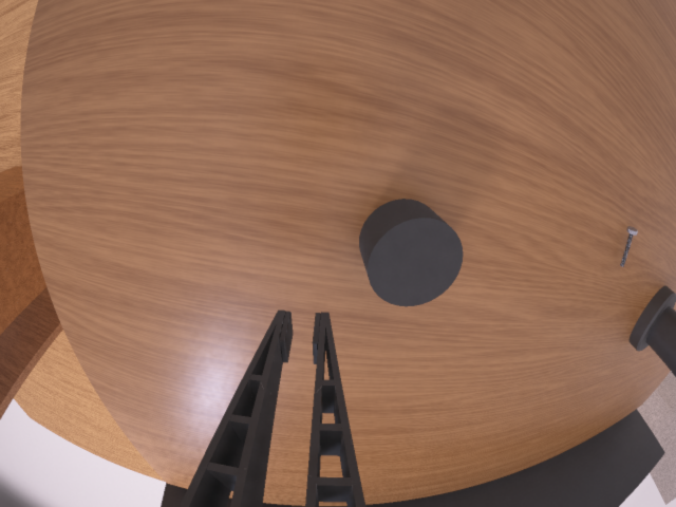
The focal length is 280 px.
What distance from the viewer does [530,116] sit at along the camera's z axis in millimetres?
98

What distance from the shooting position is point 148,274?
4.77 inches

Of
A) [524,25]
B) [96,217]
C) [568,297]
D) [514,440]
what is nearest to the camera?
[524,25]

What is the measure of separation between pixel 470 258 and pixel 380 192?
0.191 ft

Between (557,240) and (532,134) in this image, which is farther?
(557,240)

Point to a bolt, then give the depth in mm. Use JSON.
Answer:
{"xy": [627, 243], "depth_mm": 132}

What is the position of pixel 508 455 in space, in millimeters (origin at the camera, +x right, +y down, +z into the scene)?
(271, 321, 311)

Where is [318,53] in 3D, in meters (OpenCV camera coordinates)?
(-0.007, -0.073, 0.085)

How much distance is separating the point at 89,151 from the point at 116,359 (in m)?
0.14

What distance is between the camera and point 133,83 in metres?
0.08

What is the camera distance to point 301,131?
9.9 centimetres

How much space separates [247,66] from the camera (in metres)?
0.09

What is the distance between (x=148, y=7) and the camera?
6.5 cm

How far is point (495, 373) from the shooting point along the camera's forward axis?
18.1 cm

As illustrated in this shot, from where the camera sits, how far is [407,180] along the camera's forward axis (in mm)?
110

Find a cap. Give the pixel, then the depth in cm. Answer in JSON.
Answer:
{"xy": [409, 252], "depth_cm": 9.9}

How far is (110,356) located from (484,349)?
10.32 inches

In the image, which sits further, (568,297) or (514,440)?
(514,440)

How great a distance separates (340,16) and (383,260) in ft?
0.31
